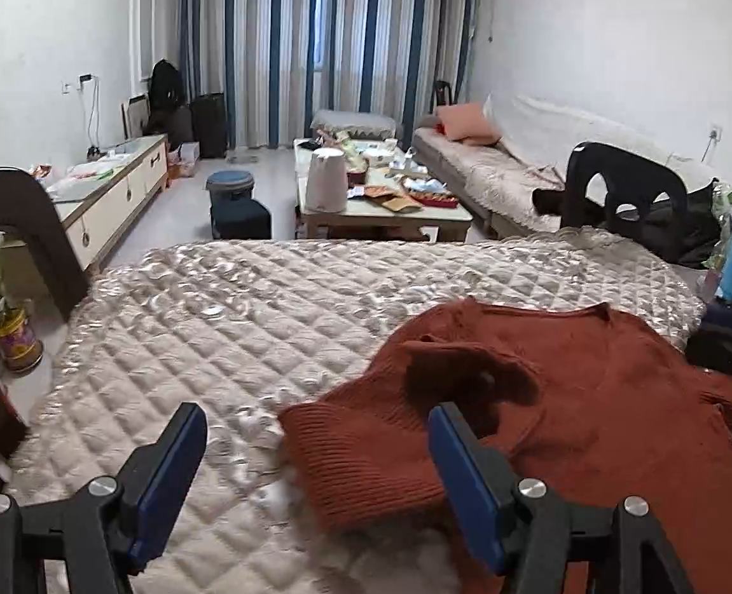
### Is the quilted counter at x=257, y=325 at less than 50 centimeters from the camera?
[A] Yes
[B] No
A

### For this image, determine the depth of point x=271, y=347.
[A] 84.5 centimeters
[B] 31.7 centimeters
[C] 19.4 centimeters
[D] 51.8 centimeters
B

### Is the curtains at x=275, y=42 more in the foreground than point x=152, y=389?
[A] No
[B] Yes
A

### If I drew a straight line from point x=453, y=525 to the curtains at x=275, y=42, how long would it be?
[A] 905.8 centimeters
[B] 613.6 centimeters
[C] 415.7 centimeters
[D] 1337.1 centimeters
C

